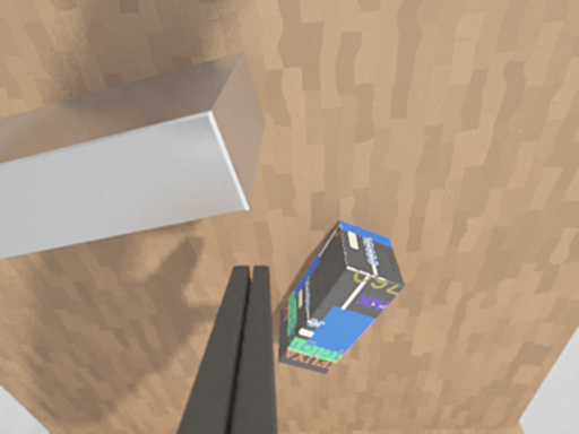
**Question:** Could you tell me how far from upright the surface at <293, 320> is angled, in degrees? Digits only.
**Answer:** 0

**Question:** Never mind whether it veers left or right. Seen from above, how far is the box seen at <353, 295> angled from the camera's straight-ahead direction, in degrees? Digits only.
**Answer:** 22

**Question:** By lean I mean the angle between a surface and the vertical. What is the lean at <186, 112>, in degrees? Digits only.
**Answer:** 1

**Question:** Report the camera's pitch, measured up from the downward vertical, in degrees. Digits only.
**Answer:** 36

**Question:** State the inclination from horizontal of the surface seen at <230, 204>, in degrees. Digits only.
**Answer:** 0

